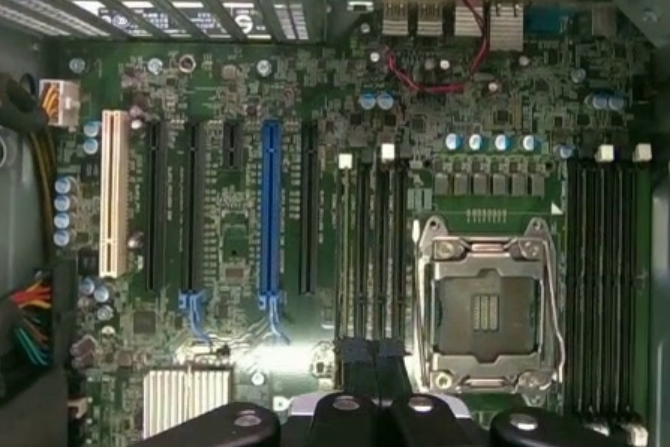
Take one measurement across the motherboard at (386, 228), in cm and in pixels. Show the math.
Physical size ~ 31.8 cm
Opposite edges: (61, 254), (643, 208)
Size in pixels = sqrt((643 - 61)**2 + (254 - 208)**2) = 584 px
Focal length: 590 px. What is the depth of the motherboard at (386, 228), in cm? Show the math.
Distance from the camera = focal length * physical size / size in pixels = 590 * 31.8 / 584 = 32.1 cm
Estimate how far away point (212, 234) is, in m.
0.320
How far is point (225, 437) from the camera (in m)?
0.087
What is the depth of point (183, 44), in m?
0.322
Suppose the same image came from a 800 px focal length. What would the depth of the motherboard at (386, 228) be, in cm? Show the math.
Distance from the camera = focal length * physical size / size in pixels = 800 * 31.8 / 584 = 43.6 cm
